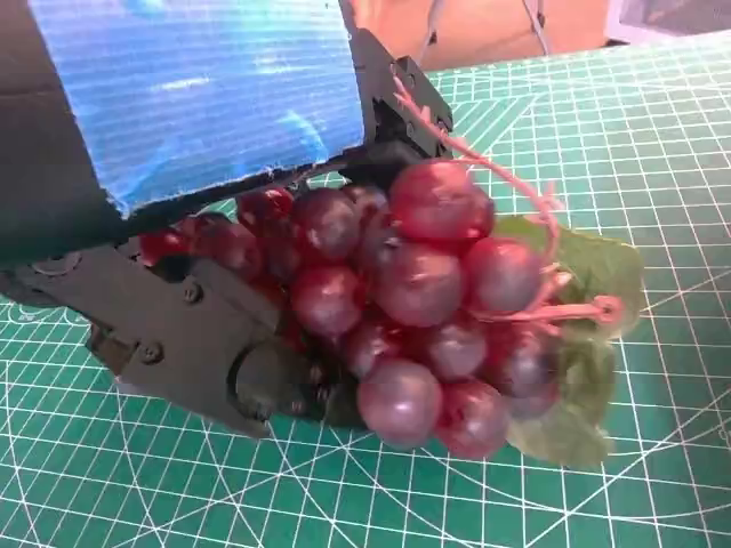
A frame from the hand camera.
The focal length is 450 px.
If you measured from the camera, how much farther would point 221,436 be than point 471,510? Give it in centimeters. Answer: ~2.9 centimeters
